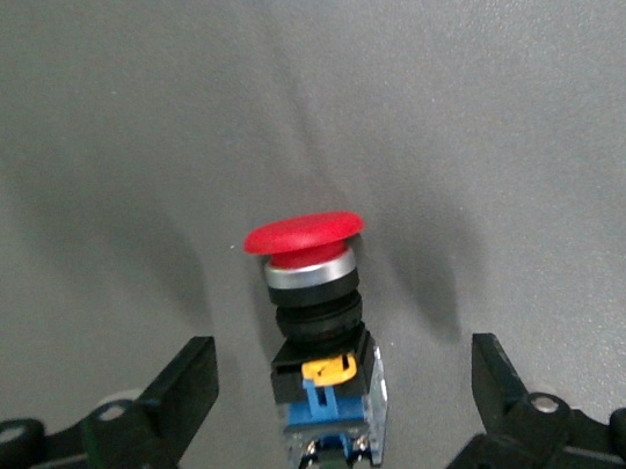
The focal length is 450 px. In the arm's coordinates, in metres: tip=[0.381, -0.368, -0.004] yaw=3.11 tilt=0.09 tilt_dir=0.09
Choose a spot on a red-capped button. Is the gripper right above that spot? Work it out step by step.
Red-capped button: pixel (307, 249)
Spot straight below the gripper: (346, 365)
Error right in the picture ≈ -0.006 m
Error up in the picture ≈ 0.050 m
Picture right, in the arm's axes = (cos(yaw), sin(yaw)) = (cos(3.11), sin(3.11)) = (-1.000, 0.032)
Picture up, in the arm's axes = (-sin(yaw), cos(yaw)) = (-0.032, -1.000)
Move = error right · picture right + error up · picture up = -0.006 · (-1.000, 0.032) + 0.050 · (-0.032, -1.000) = (0.004, -0.050) m
Goal = tip + move = (0.381, -0.368) + (0.004, -0.050) = (0.385, -0.418) m
Distance to move = √(0.004² + (-0.050)²) = 0.050 m
Lined up (within 0.02 m)? 0.050 ≥ 0.02, so no
